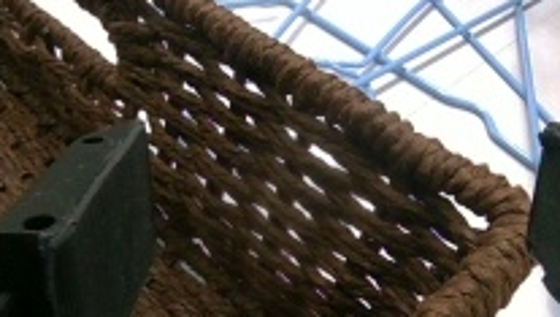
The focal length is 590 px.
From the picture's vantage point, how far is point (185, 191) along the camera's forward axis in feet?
0.687

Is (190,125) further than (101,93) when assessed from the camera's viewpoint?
No

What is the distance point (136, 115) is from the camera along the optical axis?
217mm

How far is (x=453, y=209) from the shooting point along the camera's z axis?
0.125 metres

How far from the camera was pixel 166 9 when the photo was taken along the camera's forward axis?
177mm

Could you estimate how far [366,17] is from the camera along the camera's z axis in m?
0.385

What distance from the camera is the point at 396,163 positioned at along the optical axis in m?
0.133

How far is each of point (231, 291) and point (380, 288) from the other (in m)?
0.087

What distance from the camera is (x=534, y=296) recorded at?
0.793ft

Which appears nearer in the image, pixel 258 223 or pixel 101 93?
pixel 258 223

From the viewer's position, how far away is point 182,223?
8.97 inches

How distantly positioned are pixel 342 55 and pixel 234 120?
19.2 centimetres

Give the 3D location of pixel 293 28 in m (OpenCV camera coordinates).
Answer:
(0.009, -0.079, 0.370)

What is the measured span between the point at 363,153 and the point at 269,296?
8.5 cm

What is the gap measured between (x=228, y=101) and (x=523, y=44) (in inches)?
10.50

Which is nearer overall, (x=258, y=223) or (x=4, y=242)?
(x=4, y=242)

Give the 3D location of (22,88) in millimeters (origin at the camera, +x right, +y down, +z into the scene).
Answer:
(-126, -34, 299)
